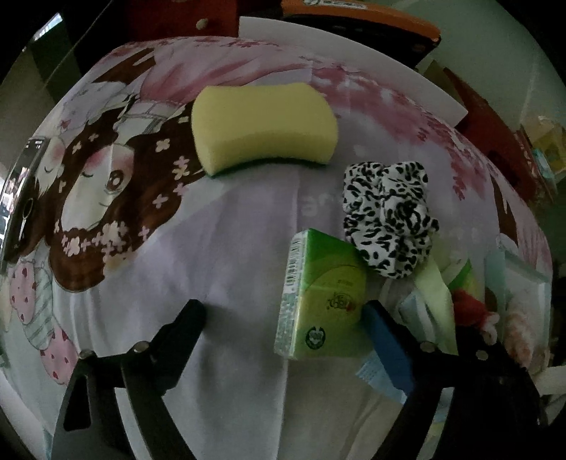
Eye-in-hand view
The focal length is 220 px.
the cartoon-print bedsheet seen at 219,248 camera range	0.123 m
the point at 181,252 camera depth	0.119 m
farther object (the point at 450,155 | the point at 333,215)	the point at 450,155
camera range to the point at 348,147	0.165 m
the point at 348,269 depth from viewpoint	0.111 m
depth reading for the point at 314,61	0.211 m
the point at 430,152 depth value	0.191 m
